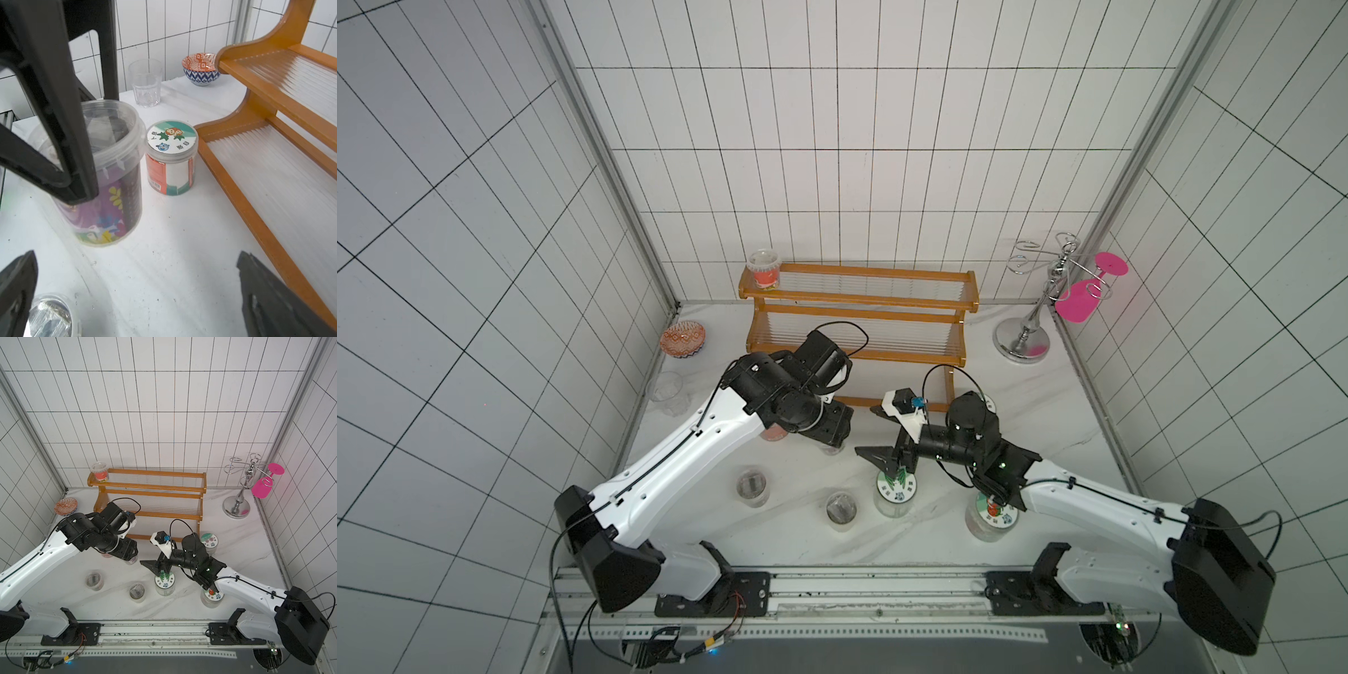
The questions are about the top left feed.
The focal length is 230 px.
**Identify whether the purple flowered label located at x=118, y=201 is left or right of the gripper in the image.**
left

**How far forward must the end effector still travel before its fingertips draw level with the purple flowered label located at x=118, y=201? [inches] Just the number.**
1.3

